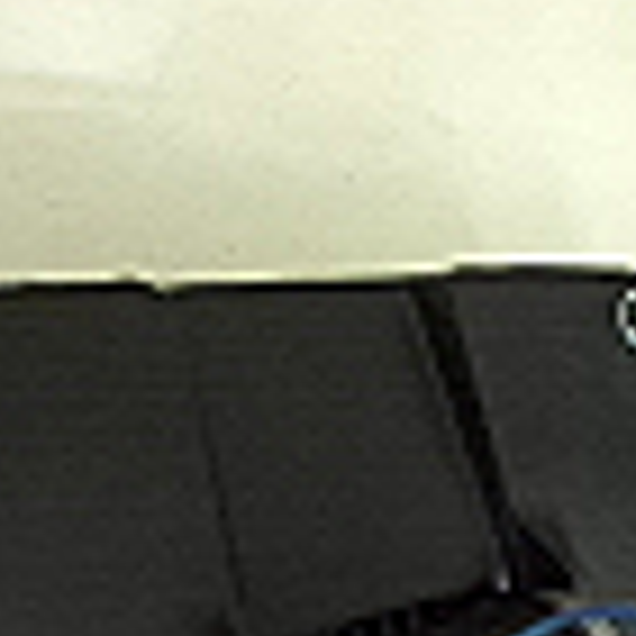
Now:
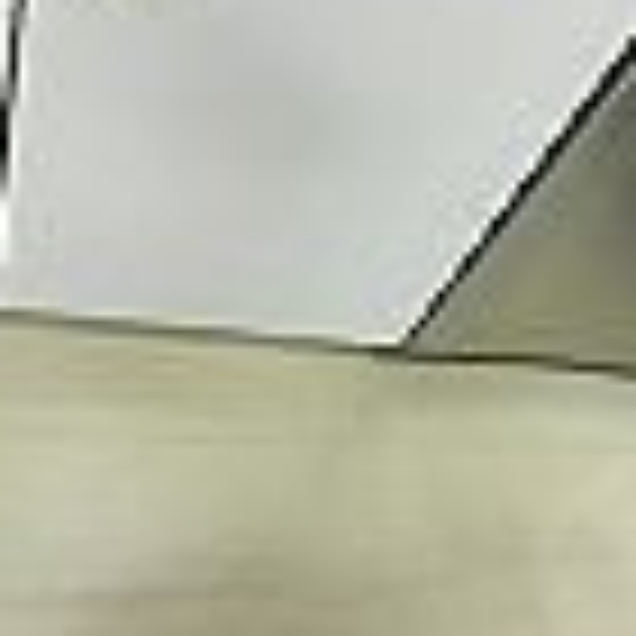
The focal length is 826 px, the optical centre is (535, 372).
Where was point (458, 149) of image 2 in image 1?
out of view
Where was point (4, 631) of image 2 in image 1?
out of view
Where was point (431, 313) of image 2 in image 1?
out of view
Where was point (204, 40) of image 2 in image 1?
out of view
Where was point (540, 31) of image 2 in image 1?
out of view
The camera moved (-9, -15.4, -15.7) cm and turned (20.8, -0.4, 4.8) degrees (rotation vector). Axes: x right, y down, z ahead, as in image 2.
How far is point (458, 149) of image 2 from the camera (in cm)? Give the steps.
In image 1: out of view, so can't triangulate
Depth by eye ≈ 81.8 cm
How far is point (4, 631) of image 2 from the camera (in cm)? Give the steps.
In image 1: out of view, so can't triangulate
Depth by eye ≈ 80.5 cm
